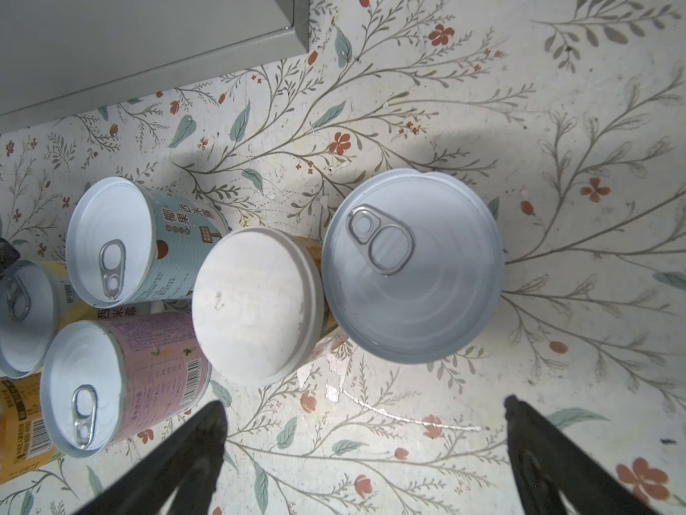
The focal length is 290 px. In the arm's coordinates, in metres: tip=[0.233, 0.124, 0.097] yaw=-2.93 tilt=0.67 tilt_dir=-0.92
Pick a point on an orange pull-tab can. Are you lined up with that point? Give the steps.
Orange pull-tab can: pixel (413, 268)
Going straight down, the gripper lands at: (410, 360)
Offset right in the picture ≈ 0.012 m
Offset up in the picture ≈ 0.047 m
Picture right, in the arm's axes = (cos(yaw), sin(yaw)) = (cos(-2.93), sin(-2.93)) = (-0.978, -0.210)
Picture up, in the arm's axes = (-sin(yaw), cos(yaw)) = (0.210, -0.978)
Move = offset right * picture right + offset up * picture up = 0.012 * (-0.978, -0.210) + 0.047 * (0.210, -0.978) = (-0.002, -0.048) m
Target = tip + move = (0.233, 0.124) + (-0.002, -0.048) = (0.231, 0.076) m
Distance to move = sqrt((-0.002)^2 + (-0.048)^2) = 0.048 m
Lined up (within 0.02 m)? 0.048 >= 0.02, so no
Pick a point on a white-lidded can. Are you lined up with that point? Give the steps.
White-lidded can: pixel (257, 304)
Going straight down, the gripper lands at: (410, 360)
Offset right in the picture ≈ -0.052 m
Offset up in the picture ≈ 0.033 m
Picture right, in the arm's axes = (cos(yaw), sin(yaw)) = (cos(-2.93), sin(-2.93)) = (-0.978, -0.210)
Picture up, in the arm's axes = (-sin(yaw), cos(yaw)) = (0.210, -0.978)
Move = offset right * picture right + offset up * picture up = -0.052 * (-0.978, -0.210) + 0.033 * (0.210, -0.978) = (0.058, -0.021) m
Target = tip + move = (0.233, 0.124) + (0.058, -0.021) = (0.291, 0.103) m
Distance to move = sqrt(0.058^2 + (-0.021)^2) = 0.062 m
Lined up (within 0.02 m)? 0.062 >= 0.02, so no
